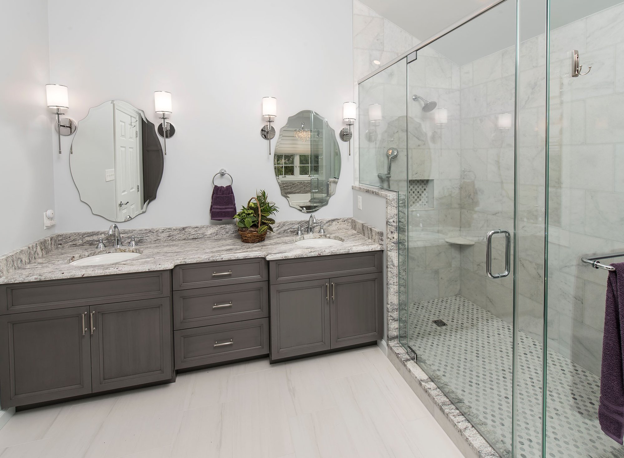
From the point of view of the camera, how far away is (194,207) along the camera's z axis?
289cm

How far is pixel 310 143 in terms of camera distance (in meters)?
3.09

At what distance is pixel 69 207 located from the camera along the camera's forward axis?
2.66 meters

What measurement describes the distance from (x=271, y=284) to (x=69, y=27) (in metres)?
2.23

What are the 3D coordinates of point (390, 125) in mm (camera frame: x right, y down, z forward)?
(558, -734, 2648)

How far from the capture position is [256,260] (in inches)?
96.4

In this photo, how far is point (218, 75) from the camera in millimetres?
2832

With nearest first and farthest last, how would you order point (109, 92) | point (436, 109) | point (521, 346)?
point (521, 346), point (436, 109), point (109, 92)

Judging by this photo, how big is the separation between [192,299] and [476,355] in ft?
5.46

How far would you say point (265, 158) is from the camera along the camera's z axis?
9.84 ft

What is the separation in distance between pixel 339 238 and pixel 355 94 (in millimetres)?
1267

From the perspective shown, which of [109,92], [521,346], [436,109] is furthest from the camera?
[109,92]

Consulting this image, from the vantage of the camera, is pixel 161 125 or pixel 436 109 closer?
pixel 436 109

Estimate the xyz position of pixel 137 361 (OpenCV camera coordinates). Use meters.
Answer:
(-1.04, 0.78, 2.21)

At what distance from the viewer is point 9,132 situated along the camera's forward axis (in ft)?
6.88

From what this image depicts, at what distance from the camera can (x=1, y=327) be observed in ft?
6.51

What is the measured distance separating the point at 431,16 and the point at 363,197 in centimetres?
148

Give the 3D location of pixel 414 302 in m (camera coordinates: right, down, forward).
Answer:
(0.67, 0.48, 2.45)

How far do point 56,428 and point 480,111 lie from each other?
2.67 metres

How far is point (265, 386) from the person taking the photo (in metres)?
2.31

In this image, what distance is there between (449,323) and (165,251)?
186 centimetres

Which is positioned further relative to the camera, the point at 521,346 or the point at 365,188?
the point at 365,188
